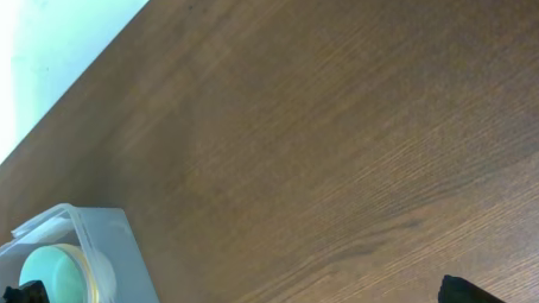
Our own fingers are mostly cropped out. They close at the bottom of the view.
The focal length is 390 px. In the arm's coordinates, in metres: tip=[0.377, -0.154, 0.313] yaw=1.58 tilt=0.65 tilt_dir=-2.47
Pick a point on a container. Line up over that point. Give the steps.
Container: at (92, 228)
Where the gripper would land: (373, 217)
Error right in the image ≈ -0.305 m
Error up in the image ≈ -0.020 m
Image right, in the arm's axes = (cos(yaw), sin(yaw)) = (cos(1.58), sin(1.58)) = (-0.009, 1.000)
Image up, in the arm's axes = (-sin(yaw), cos(yaw)) = (-1.000, -0.009)
Move = error right × image right + error up × image up = -0.305 × (-0.009, 1.000) + (-0.020) × (-1.000, -0.009) = (0.023, -0.305) m
Goal = tip + move = (0.377, -0.154) + (0.023, -0.305) = (0.400, -0.459) m
Distance to move = √(0.023² + (-0.305)²) = 0.306 m
Lined up already (within 0.02 m)? 0.306 ≥ 0.02, so no
